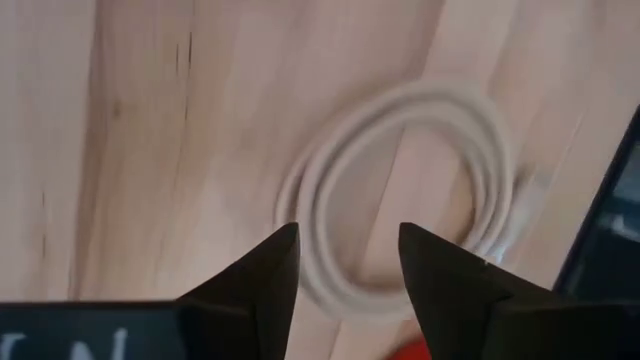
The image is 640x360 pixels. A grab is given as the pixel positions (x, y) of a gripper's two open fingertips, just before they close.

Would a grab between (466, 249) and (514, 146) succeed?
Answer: No

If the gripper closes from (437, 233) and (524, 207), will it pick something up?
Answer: Yes

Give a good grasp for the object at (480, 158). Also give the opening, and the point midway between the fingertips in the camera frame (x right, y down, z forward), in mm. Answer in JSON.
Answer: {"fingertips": [[453, 205], [519, 198]], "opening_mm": 58, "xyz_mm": [108, 12, 209]}

